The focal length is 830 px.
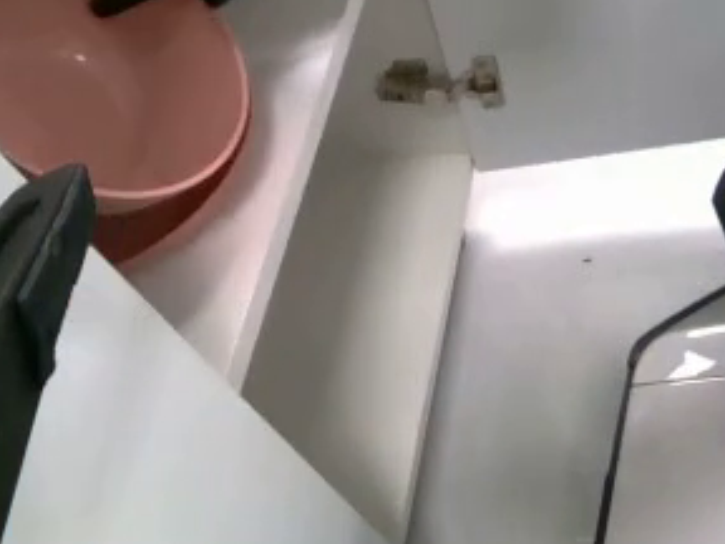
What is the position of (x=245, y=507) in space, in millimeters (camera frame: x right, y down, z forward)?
(-45, 91, 323)

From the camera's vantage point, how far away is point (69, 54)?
42.7 cm

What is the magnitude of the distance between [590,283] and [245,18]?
1.487 ft

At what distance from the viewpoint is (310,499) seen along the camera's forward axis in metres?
0.391

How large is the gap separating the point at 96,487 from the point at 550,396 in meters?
0.574

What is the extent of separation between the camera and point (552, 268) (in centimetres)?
82.4

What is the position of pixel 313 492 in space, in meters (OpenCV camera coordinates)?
(-0.023, 0.103, 0.391)

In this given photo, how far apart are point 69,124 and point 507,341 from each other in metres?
0.491

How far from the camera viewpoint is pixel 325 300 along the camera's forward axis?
2.333ft

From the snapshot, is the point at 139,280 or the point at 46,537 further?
the point at 139,280

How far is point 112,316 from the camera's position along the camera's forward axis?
0.253m

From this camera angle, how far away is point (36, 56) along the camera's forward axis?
415 mm

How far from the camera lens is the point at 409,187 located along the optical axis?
30.05 inches

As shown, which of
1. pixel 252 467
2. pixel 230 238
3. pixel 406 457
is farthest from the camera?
pixel 406 457

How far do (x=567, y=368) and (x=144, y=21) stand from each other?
0.502m

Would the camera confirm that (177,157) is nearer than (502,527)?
Yes

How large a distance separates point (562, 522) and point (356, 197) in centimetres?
33.1

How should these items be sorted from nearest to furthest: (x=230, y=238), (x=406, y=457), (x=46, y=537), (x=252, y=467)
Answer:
(x=46, y=537)
(x=252, y=467)
(x=230, y=238)
(x=406, y=457)

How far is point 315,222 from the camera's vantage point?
0.758m

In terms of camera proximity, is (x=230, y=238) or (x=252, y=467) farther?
(x=230, y=238)

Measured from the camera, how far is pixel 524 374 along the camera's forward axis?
0.770 meters

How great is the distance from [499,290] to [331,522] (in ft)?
1.475

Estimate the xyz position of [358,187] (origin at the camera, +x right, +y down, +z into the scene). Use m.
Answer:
(-0.003, -0.078, 0.771)
